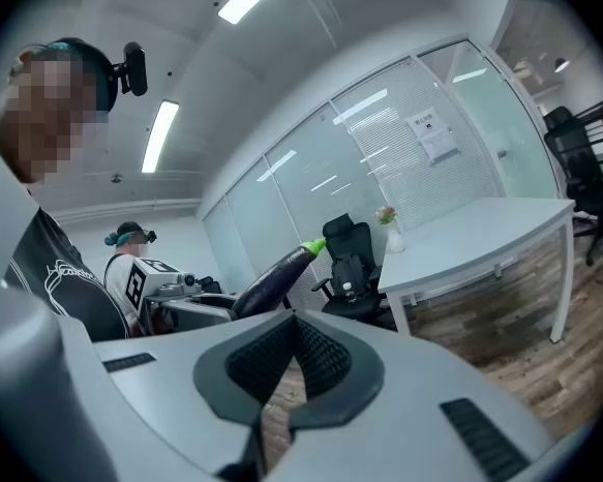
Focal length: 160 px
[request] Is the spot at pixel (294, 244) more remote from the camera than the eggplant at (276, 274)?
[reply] yes
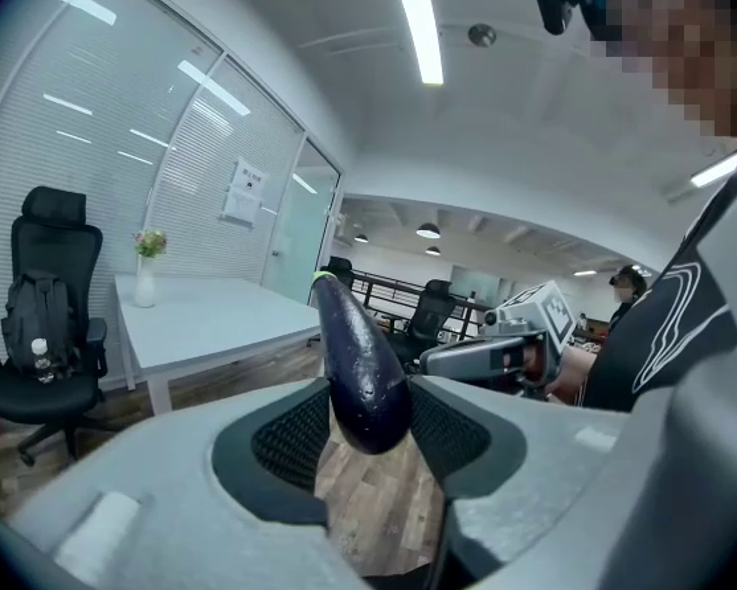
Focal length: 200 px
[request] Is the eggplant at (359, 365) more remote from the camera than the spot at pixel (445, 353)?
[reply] no
